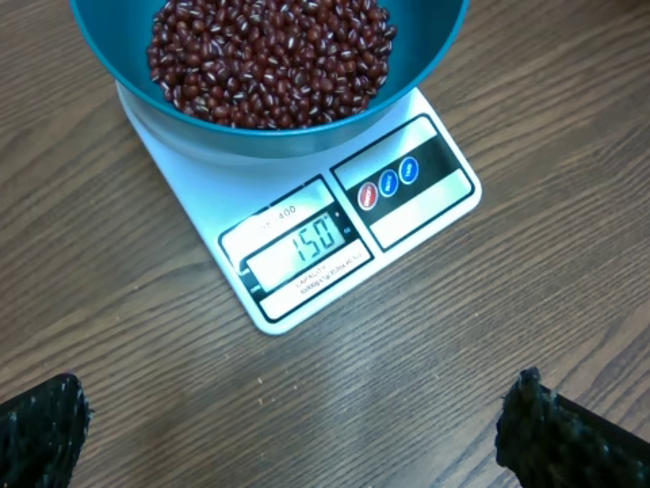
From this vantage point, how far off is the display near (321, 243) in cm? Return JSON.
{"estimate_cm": 24.1}
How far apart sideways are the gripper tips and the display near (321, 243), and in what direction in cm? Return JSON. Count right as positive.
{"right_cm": 1.1}
